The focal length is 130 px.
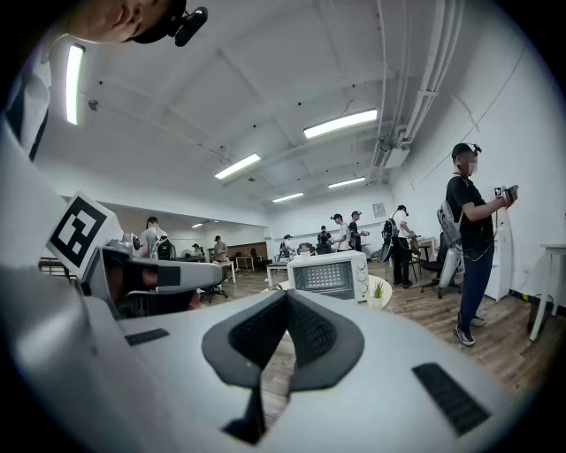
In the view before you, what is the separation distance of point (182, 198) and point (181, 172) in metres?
0.73

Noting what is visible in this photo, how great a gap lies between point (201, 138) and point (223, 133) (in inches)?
21.88

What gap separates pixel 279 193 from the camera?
5384mm

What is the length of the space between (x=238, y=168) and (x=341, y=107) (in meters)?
2.53

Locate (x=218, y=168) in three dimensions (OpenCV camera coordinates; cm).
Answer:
(-198.6, -164.6, 351.3)

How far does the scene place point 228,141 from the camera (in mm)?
2788

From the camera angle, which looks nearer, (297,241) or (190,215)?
(190,215)

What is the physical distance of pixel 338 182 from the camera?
13.911 ft

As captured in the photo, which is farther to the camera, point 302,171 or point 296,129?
point 302,171

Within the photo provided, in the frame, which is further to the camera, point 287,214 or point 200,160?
point 287,214

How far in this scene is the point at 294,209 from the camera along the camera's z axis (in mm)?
5864

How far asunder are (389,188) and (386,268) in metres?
3.44

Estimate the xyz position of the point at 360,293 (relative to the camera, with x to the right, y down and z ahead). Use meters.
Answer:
(0.381, 0.355, 0.595)

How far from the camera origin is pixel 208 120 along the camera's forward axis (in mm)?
2104

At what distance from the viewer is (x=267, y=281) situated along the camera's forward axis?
3.90 metres

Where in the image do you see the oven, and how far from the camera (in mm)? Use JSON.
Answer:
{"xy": [332, 274], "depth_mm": 878}

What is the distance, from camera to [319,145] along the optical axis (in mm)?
3067

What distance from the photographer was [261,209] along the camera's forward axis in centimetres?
576.2
